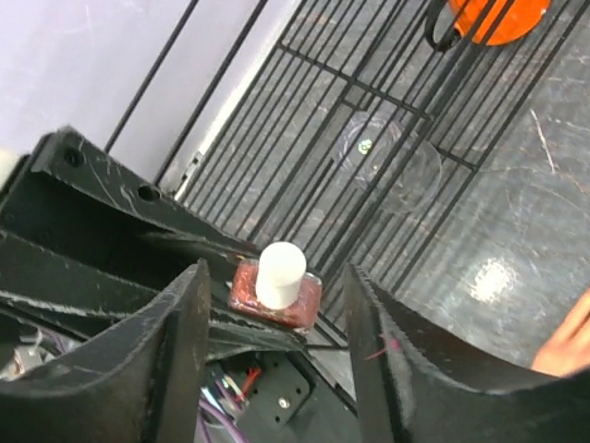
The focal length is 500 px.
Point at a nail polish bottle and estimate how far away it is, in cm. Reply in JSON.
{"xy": [274, 288], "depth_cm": 18.0}
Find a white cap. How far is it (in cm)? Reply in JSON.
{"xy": [281, 263], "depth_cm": 17.7}
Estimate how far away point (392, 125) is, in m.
0.431
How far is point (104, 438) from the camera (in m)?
0.062
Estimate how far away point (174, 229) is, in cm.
20.4
